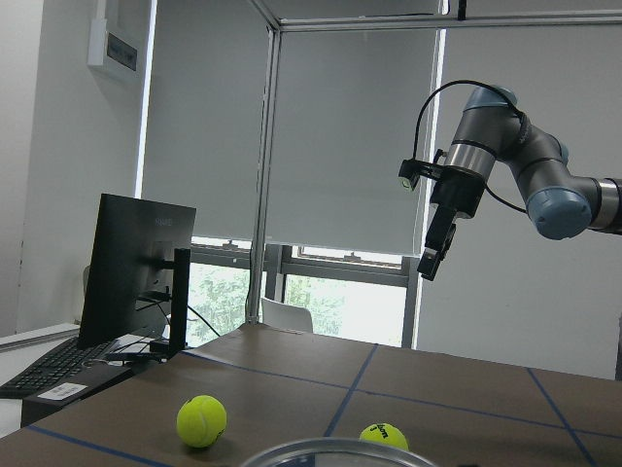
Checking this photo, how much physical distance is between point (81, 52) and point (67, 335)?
1.518 metres

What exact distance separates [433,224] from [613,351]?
6.765 feet

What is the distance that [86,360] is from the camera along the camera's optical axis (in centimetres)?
114.9

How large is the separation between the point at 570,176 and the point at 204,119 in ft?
7.869

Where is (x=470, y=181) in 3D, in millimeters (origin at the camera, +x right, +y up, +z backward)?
(243, 82, -687)

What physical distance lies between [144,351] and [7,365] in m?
0.326

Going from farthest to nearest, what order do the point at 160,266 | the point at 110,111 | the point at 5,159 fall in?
the point at 110,111 → the point at 5,159 → the point at 160,266

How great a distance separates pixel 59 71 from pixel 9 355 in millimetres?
1483

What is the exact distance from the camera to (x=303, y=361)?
1055 mm

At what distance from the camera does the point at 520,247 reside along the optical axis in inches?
89.71

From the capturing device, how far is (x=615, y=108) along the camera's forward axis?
219.3 cm

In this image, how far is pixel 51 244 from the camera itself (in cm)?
216.9

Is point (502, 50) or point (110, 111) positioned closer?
point (502, 50)

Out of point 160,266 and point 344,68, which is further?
point 344,68

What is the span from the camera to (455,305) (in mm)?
2348

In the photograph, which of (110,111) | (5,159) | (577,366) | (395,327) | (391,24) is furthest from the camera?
(395,327)

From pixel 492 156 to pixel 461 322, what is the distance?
1.804 m

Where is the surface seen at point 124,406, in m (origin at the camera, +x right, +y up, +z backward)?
(-0.302, -0.277, -0.732)

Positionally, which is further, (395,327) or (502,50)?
(395,327)

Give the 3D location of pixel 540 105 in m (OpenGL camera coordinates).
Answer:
(1.159, 0.655, -2.273)

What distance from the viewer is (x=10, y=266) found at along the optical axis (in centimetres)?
201.6

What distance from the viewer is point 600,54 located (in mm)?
2211

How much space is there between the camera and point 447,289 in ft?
7.744
